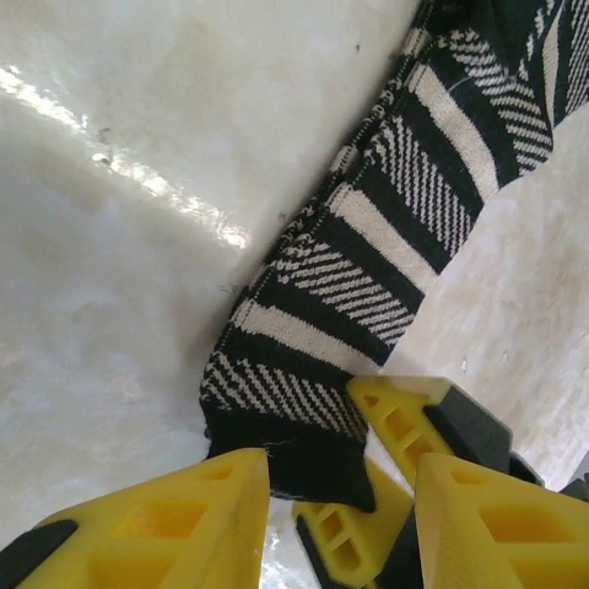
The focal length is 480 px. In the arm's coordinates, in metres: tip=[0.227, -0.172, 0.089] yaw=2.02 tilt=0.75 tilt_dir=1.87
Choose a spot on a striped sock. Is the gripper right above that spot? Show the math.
Striped sock: at (396, 221)
Going straight down, the gripper lands at: (167, 311)
Offset right in the image ≈ 0.083 m
Offset up in the image ≈ 0.010 m
Image right, in the arm's axes = (cos(yaw), sin(yaw)) = (cos(2.02), sin(2.02)) = (-0.434, 0.901)
Image up, in the arm's axes = (-sin(yaw), cos(yaw)) = (-0.901, -0.434)
Move = offset right × image right + offset up × image up = 0.083 × (-0.434, 0.901) + 0.010 × (-0.901, -0.434) = (-0.045, 0.070) m
Goal = tip + move = (0.227, -0.172) + (-0.045, 0.070) = (0.182, -0.102) m
Length of the move = √((-0.045)² + 0.070²) = 0.083 m
Lined up (within 0.02 m)? 0.083 ≥ 0.02, so no
